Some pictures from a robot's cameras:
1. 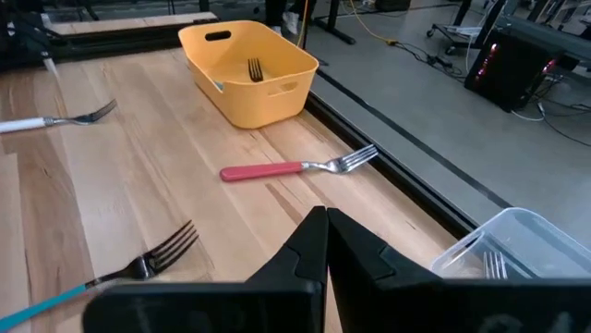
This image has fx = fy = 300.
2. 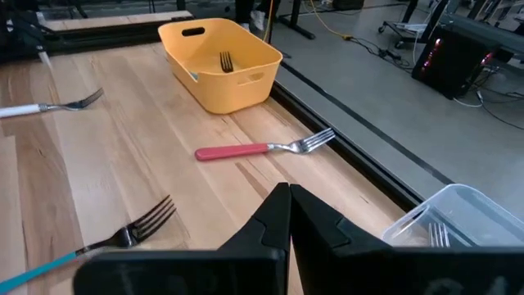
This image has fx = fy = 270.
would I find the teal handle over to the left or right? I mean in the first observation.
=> Left.
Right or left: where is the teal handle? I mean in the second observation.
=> Left.
